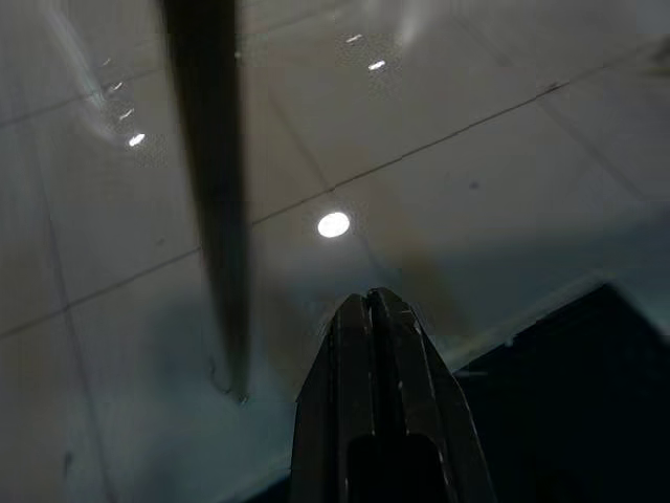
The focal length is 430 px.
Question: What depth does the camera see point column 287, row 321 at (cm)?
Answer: Around 83.0 centimetres.

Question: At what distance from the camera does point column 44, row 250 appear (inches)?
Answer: Around 35.1 inches.

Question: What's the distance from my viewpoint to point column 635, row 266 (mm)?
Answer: Around 893 millimetres.

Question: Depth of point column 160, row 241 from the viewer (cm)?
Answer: Around 89.8 centimetres.

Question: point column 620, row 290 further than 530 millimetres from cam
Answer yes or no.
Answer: Yes.

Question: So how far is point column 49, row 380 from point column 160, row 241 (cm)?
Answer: Around 32.2 centimetres.

